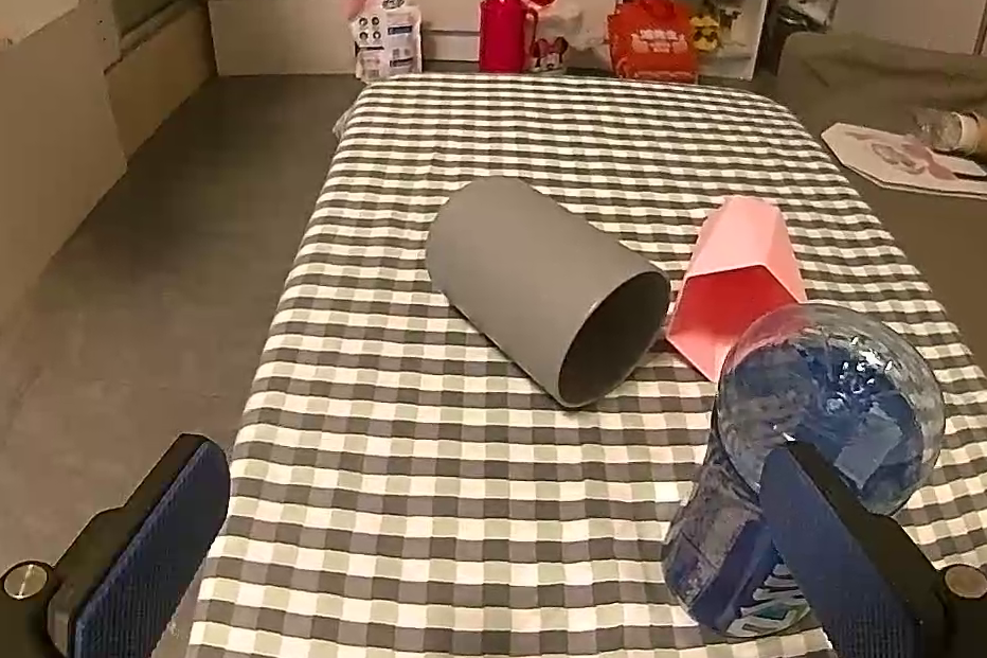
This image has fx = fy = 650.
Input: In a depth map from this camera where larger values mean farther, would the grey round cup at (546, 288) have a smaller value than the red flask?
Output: Yes
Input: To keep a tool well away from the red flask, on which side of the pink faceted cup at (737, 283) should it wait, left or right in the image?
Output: Right
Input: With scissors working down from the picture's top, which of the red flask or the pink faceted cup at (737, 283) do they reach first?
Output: The red flask
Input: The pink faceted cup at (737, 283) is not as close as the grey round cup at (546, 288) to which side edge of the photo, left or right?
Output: Left
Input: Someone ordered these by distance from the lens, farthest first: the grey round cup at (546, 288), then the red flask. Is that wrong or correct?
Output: Wrong
